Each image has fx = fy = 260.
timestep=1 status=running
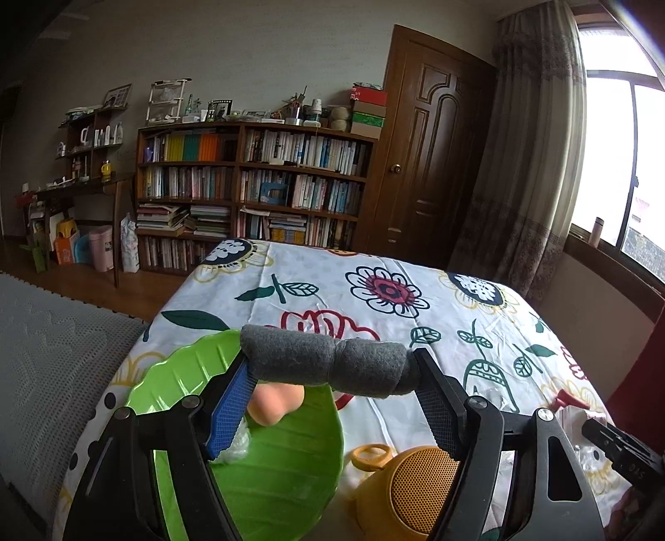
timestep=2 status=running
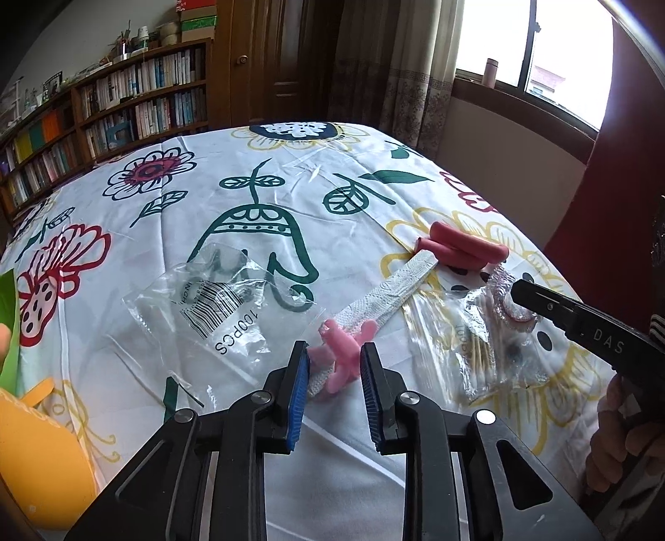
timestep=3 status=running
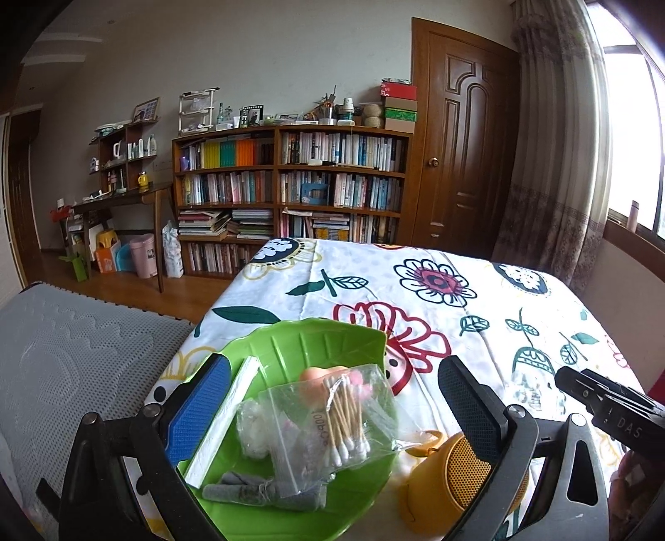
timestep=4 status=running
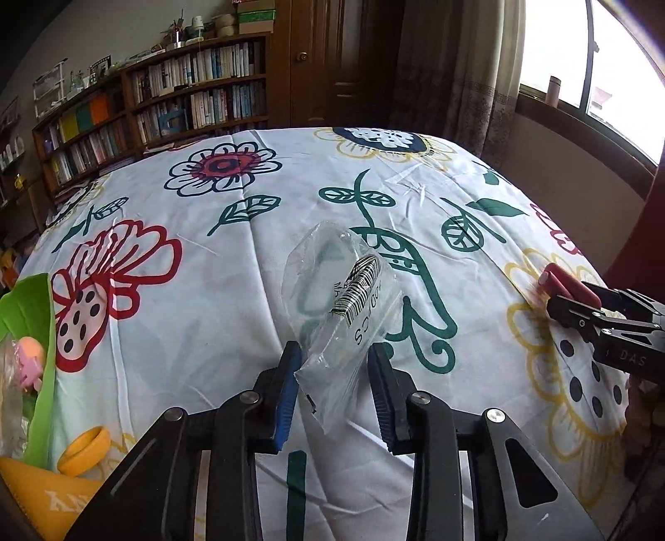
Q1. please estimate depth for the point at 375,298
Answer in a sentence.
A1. Looking through the camera, the point at 375,298 is about 0.12 meters away.

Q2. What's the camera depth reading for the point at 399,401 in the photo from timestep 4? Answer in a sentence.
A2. Seen from the camera, the point at 399,401 in the photo from timestep 4 lies at a depth of 0.08 meters.

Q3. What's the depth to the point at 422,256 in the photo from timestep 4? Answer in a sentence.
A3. Along the camera's viewing axis, the point at 422,256 in the photo from timestep 4 is 0.18 meters out.

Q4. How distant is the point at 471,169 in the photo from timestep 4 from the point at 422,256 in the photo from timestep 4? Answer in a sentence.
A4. The segment joining the point at 422,256 in the photo from timestep 4 and the point at 471,169 in the photo from timestep 4 has a length of 0.25 meters.

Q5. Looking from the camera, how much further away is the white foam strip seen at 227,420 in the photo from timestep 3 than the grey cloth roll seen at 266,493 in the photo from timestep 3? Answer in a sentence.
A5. The additional distance from the camera to the white foam strip seen at 227,420 in the photo from timestep 3, beyond the grey cloth roll seen at 266,493 in the photo from timestep 3, is 0.05 meters.

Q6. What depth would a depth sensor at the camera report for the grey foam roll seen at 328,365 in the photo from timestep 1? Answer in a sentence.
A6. The range from the camera to the grey foam roll seen at 328,365 in the photo from timestep 1 is 0.10 meters.

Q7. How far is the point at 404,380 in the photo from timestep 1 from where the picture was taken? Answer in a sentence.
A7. The point at 404,380 in the photo from timestep 1 appears at a camera distance of 0.10 meters.

